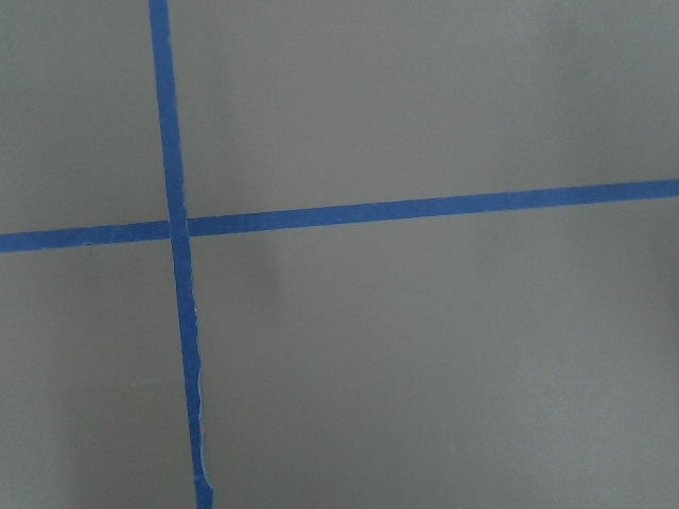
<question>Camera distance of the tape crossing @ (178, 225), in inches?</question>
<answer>10.6 in</answer>
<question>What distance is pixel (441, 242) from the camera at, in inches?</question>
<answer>10.8 in</answer>
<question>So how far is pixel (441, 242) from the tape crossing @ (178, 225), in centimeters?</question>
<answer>14.5 cm</answer>
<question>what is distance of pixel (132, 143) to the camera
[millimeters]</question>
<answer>266 mm</answer>
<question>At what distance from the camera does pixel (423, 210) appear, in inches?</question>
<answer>10.8 in</answer>
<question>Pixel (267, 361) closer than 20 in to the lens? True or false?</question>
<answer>true</answer>
